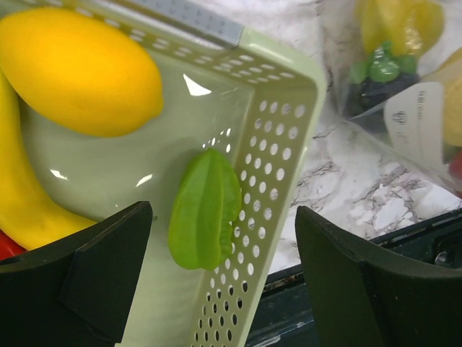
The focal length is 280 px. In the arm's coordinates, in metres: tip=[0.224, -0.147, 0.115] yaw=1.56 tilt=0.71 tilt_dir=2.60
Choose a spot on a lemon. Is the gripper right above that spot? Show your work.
Lemon: pixel (83, 72)
Going straight down, the gripper lands at: (190, 182)
Gap right in the image ≈ -0.059 m
Gap up in the image ≈ 0.070 m
Image right, in the arm's axes = (cos(yaw), sin(yaw)) = (cos(1.56), sin(1.56)) = (0.011, 1.000)
Image up, in the arm's axes = (-sin(yaw), cos(yaw)) = (-1.000, 0.011)
Move = gap right * image right + gap up * image up = -0.059 * (0.011, 1.000) + 0.070 * (-1.000, 0.011) = (-0.071, -0.058) m
Target = tip + move = (0.224, -0.147) + (-0.071, -0.058) = (0.153, -0.205) m
Length of the move = sqrt((-0.071)^2 + (-0.058)^2) = 0.092 m
Lined up (within 0.02 m)? 0.092 >= 0.02, so no
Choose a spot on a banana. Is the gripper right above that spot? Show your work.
Banana: pixel (29, 210)
Going straight down, the gripper lands at: (190, 182)
Gap right in the image ≈ -0.101 m
Gap up in the image ≈ -0.008 m
Image right, in the arm's axes = (cos(yaw), sin(yaw)) = (cos(1.56), sin(1.56)) = (0.011, 1.000)
Image up, in the arm's axes = (-sin(yaw), cos(yaw)) = (-1.000, 0.011)
Move = gap right * image right + gap up * image up = -0.101 * (0.011, 1.000) + (-0.008) * (-1.000, 0.011) = (0.007, -0.101) m
Target = tip + move = (0.224, -0.147) + (0.007, -0.101) = (0.231, -0.248) m
Length of the move = sqrt(0.007^2 + (-0.101)^2) = 0.101 m
Lined up (within 0.02 m)? 0.101 >= 0.02, so no
